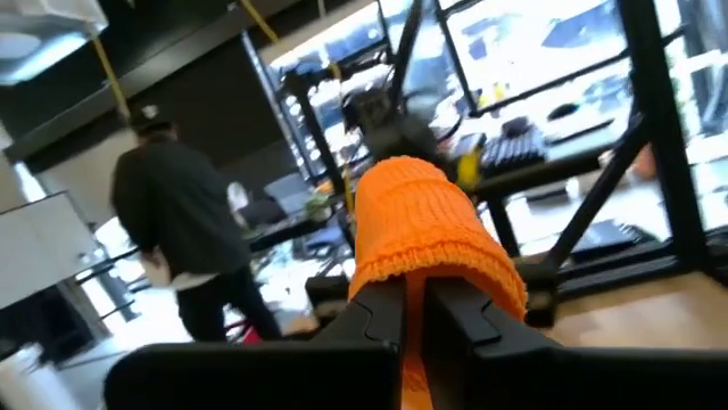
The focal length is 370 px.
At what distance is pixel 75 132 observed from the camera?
3728 millimetres

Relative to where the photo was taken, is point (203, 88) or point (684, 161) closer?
point (684, 161)

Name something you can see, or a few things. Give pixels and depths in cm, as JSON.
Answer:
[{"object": "fat knitted roll", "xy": [424, 234], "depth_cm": 9.3}]

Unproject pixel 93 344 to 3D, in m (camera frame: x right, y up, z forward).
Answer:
(-2.973, -1.475, 3.953)

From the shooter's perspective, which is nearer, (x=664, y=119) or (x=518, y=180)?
(x=664, y=119)

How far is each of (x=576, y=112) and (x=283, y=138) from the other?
2.734 metres

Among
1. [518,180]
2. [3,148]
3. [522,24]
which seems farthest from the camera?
[3,148]

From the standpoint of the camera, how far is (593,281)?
550 millimetres

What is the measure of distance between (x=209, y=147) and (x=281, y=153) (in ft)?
2.419

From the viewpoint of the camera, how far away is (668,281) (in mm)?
508

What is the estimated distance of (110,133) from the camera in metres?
3.674

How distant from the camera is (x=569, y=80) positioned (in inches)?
113.25

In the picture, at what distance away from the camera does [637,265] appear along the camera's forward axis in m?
0.544

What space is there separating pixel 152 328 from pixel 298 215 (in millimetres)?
2756

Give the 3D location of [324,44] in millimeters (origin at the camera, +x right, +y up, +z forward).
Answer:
(-373, 1432, 3209)

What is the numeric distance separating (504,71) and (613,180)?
2.816 meters

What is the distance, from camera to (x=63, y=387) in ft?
4.256

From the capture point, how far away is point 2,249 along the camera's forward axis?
3.511 m
